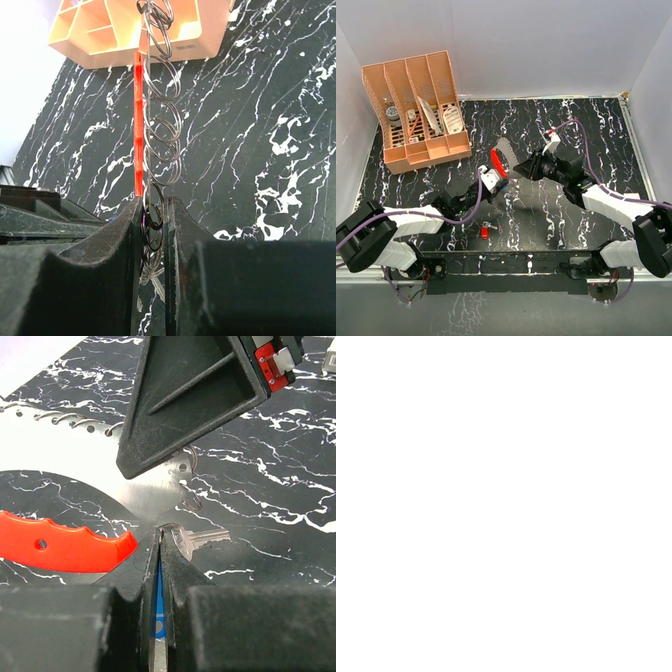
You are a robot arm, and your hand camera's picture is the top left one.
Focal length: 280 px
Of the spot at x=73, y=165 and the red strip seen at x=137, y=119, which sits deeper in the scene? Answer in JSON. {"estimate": "spot at x=73, y=165"}
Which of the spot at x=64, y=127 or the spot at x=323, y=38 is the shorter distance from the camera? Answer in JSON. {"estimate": "spot at x=323, y=38"}
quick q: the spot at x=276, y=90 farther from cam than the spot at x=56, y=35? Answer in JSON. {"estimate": false}
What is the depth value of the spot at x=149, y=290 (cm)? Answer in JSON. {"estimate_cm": 32.1}
